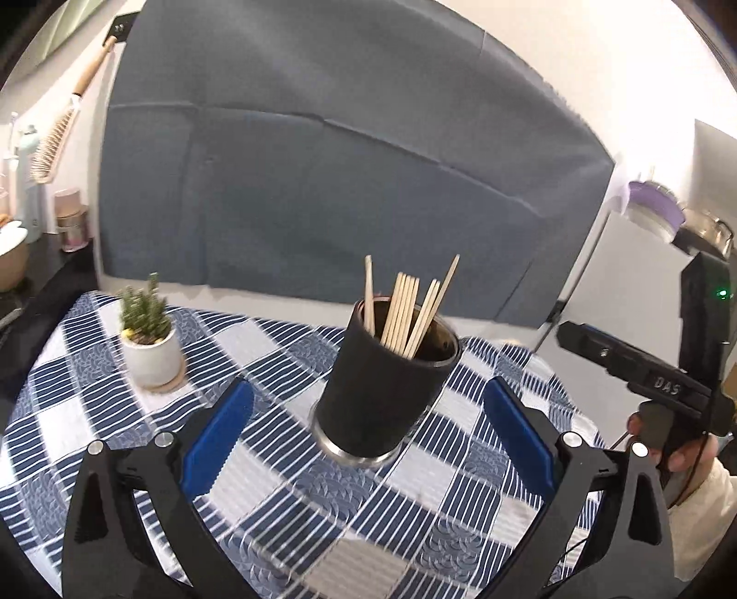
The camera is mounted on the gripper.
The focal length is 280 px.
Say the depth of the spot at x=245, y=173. The camera sees the spot at x=245, y=173 at a depth of 36.7 centimetres.
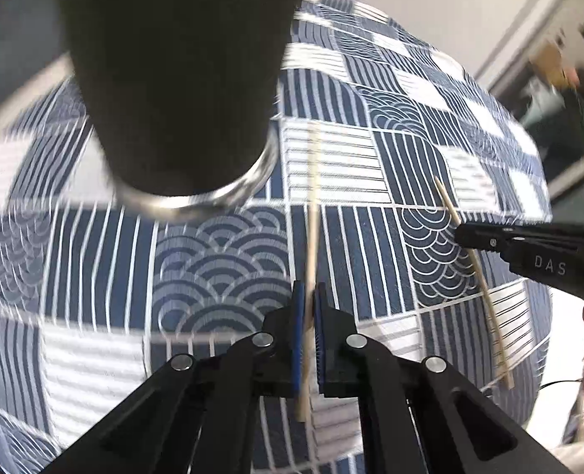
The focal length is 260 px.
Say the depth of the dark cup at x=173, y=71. The camera sees the dark cup at x=173, y=71 at a depth of 6.0 centimetres.
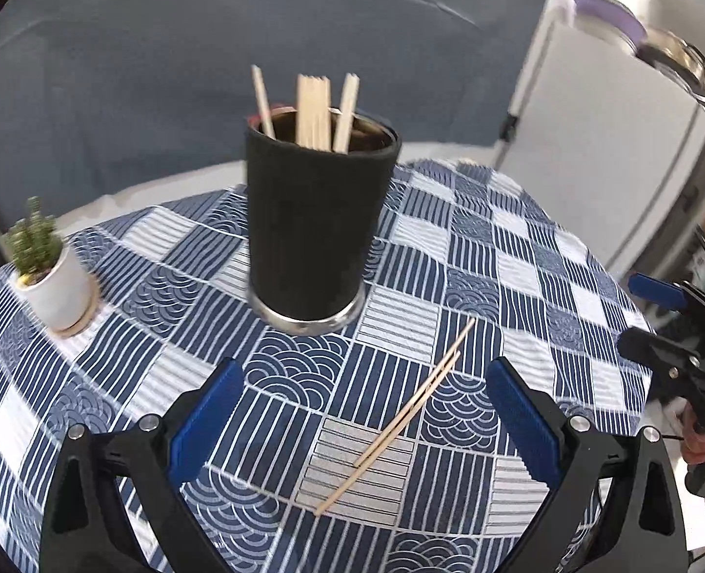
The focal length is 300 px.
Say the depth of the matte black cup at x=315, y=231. The camera sees the matte black cup at x=315, y=231 at a depth of 18.7 centimetres.
